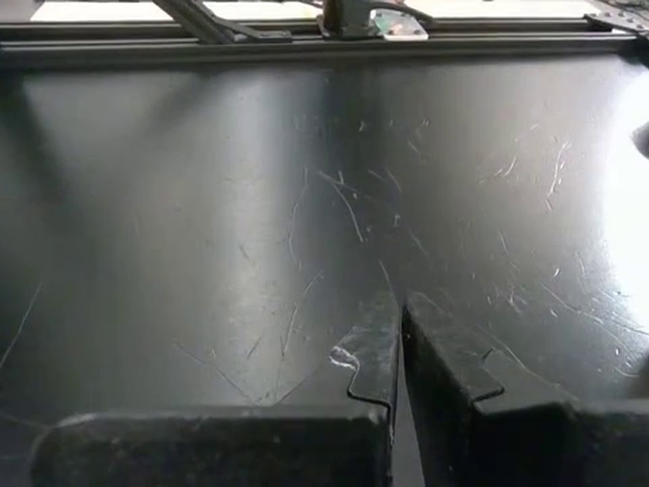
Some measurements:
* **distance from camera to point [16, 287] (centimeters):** 26.6
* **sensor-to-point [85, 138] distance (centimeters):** 36.8
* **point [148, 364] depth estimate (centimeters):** 23.1
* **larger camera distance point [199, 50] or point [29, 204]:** point [199, 50]
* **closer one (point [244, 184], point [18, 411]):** point [18, 411]
